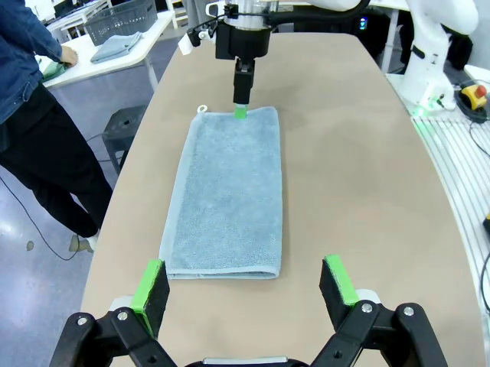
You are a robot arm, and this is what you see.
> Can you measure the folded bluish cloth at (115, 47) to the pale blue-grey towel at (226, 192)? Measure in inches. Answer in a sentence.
Going straight from the folded bluish cloth to the pale blue-grey towel covers 31.0 in.
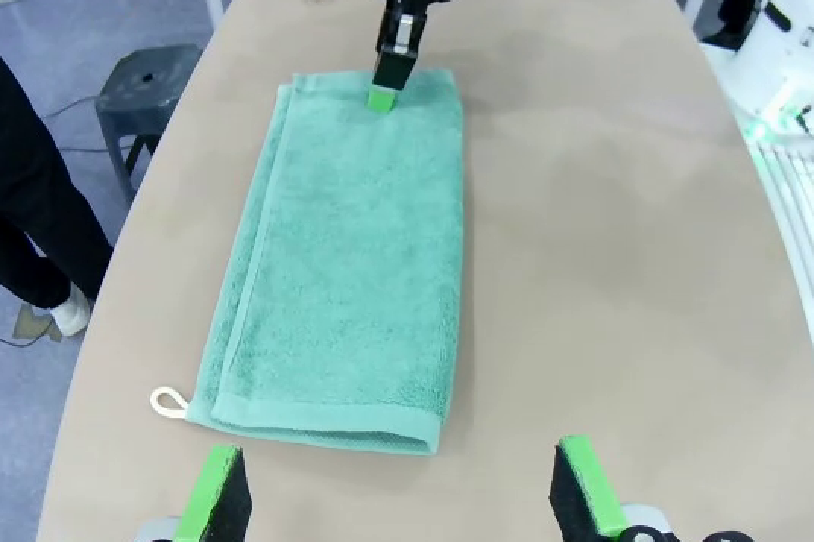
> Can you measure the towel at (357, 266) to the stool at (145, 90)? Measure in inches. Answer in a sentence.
Going straight from the towel to the stool covers 44.5 in.
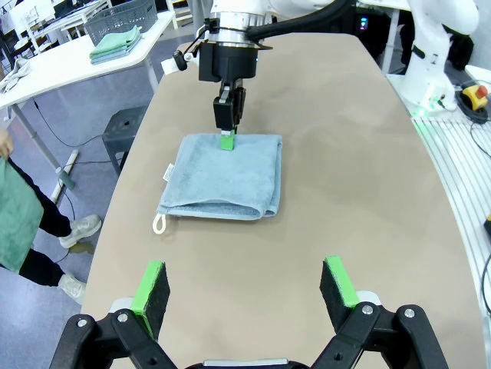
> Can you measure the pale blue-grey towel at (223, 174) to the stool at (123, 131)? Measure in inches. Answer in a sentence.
Going straight from the pale blue-grey towel to the stool covers 43.7 in.
